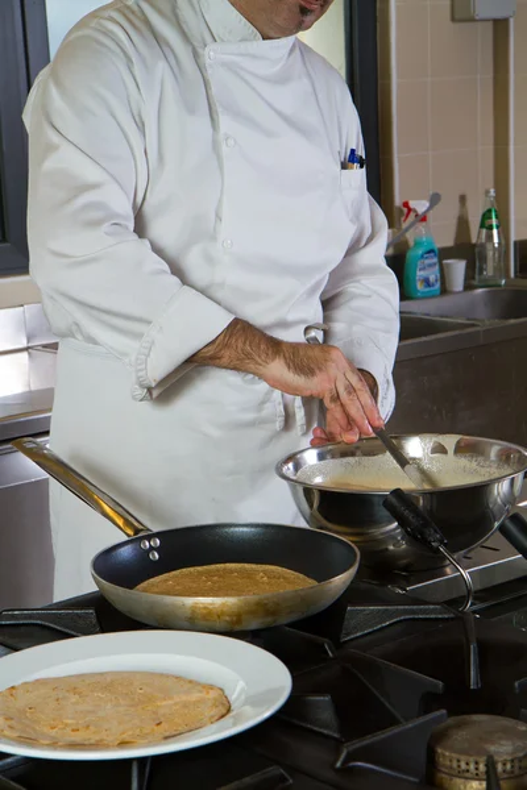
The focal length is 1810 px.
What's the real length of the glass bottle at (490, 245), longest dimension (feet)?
0.8 ft
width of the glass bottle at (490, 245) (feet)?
0.2 ft
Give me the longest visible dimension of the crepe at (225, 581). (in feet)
0.7 ft
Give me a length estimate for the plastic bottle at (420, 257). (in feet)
0.8 ft
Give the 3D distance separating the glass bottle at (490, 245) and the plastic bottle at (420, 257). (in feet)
1.0 ft
